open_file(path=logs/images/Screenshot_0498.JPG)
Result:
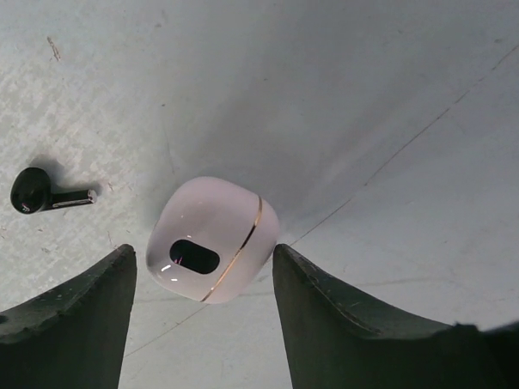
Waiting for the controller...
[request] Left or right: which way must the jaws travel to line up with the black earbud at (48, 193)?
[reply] left
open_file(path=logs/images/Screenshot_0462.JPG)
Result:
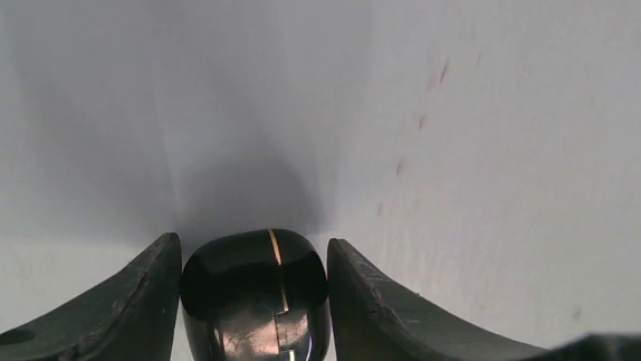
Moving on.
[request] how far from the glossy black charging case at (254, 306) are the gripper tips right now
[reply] 2.1 cm
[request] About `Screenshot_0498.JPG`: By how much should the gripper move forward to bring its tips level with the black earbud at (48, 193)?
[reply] 1.6 cm
